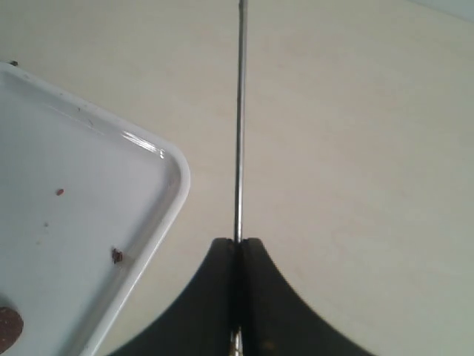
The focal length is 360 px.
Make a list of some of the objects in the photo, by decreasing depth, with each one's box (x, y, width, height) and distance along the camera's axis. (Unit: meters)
white tray: [0, 63, 190, 293], 0.235 m
small brown crumb: [112, 248, 11, 16], 0.220 m

